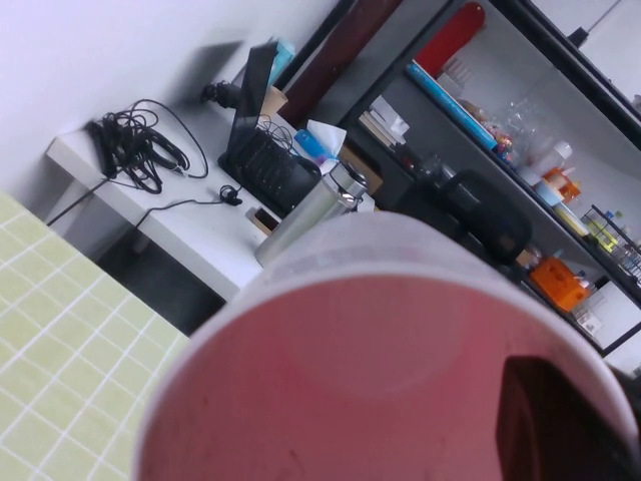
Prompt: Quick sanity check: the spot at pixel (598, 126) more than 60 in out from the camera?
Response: yep

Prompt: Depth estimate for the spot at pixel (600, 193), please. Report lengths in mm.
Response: around 2480 mm

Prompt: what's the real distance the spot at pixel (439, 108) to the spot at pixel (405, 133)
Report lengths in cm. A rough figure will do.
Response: around 17 cm

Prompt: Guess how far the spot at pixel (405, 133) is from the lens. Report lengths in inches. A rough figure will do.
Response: around 101 in

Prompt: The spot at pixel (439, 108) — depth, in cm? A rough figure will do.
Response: around 251 cm

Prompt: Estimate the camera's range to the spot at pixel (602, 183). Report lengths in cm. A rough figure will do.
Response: around 247 cm

